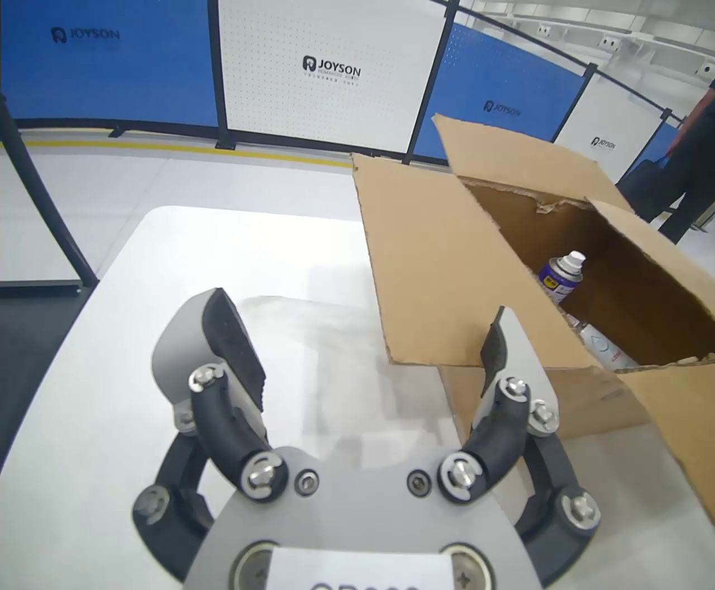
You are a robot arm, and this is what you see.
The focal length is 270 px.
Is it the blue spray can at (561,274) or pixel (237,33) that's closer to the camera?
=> blue spray can at (561,274)
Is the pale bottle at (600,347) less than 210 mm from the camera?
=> no
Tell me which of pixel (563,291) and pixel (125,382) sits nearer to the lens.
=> pixel (125,382)
